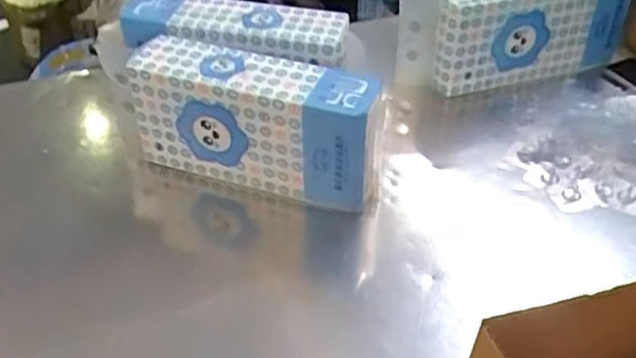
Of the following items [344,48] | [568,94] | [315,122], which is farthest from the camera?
[568,94]

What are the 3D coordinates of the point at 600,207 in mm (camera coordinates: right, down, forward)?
(377, 38, 890)

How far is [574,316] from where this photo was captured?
0.566 m

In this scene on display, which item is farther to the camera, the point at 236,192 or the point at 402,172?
the point at 402,172

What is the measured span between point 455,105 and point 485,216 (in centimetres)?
18.3

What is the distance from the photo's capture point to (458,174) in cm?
101.1

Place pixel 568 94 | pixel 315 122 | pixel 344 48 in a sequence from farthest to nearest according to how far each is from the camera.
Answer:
pixel 568 94, pixel 344 48, pixel 315 122

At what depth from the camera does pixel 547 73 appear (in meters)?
1.163

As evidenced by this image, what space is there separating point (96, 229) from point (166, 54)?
0.400 m

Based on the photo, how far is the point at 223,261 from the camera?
1046mm

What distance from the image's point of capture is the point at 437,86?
106.6 cm

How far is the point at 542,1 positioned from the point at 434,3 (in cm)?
17.6

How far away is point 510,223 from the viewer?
1027mm

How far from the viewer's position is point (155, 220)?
1.064 m

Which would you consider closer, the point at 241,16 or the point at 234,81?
the point at 234,81

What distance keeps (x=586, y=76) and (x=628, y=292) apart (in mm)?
663

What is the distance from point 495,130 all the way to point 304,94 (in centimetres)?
37.3

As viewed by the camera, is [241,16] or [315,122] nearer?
[315,122]

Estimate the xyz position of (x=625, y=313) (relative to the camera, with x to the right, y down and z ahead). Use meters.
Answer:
(0.273, 0.119, 0.592)

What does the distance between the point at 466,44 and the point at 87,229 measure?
0.690 metres

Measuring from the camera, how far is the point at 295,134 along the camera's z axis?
0.811 meters

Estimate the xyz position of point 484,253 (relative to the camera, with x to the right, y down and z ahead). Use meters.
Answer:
(0.287, 0.129, 1.153)

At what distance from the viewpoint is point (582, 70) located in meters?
1.180
